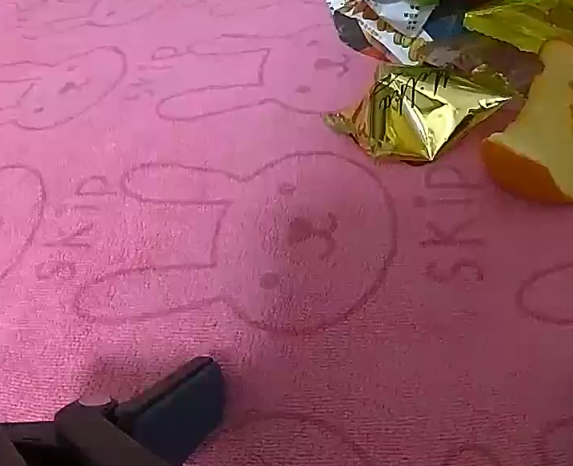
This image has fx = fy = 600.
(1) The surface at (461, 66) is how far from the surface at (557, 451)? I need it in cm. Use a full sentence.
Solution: The segment joining the surface at (557, 451) and the surface at (461, 66) has a length of 14.7 cm.
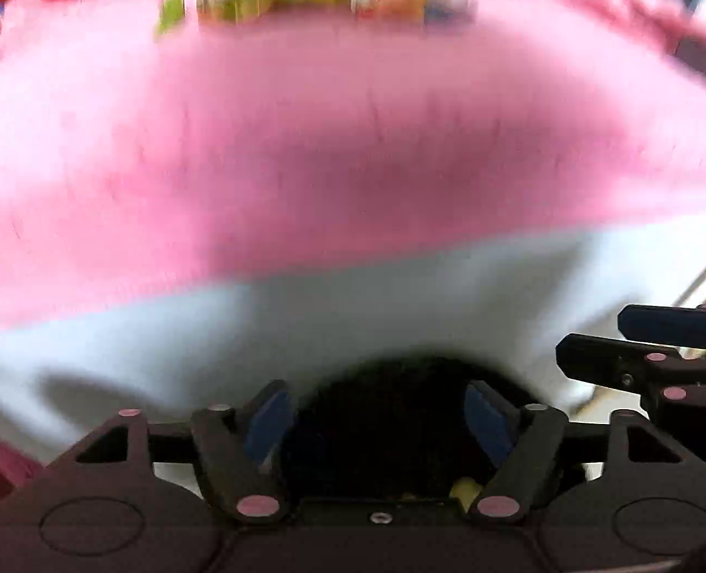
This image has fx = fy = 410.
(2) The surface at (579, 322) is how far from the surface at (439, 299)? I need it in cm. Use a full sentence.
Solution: The segment joining the surface at (439, 299) and the surface at (579, 322) has a length of 22.3 cm.
